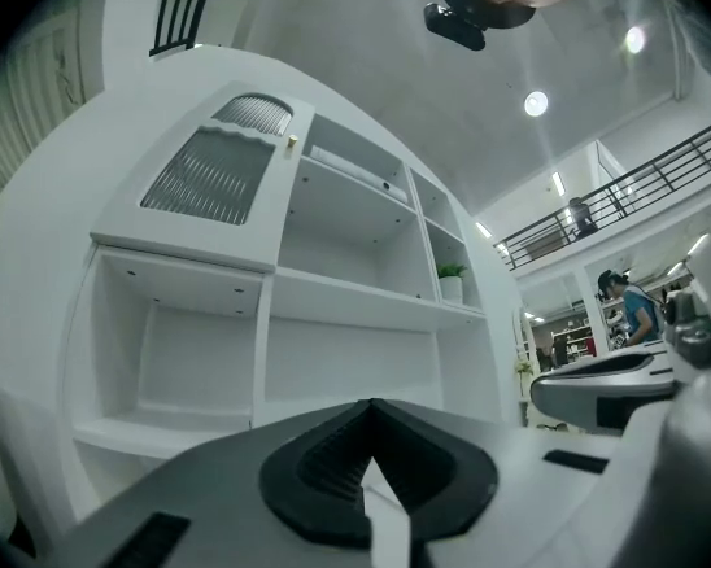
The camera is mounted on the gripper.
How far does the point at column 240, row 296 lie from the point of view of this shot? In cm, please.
32.5 cm
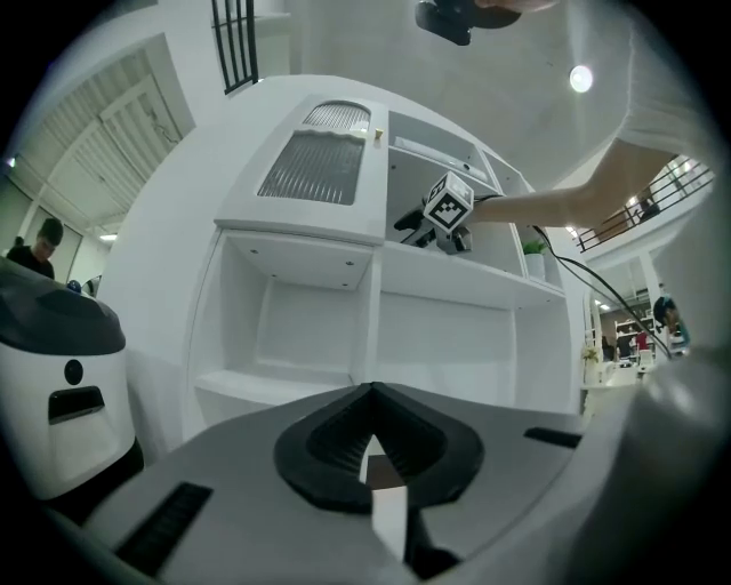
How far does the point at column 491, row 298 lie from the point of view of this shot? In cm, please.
50.1 cm
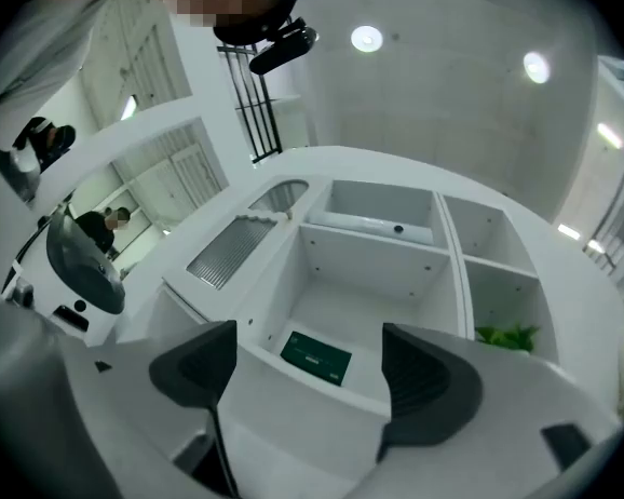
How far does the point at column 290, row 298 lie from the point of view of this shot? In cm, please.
48.9 cm
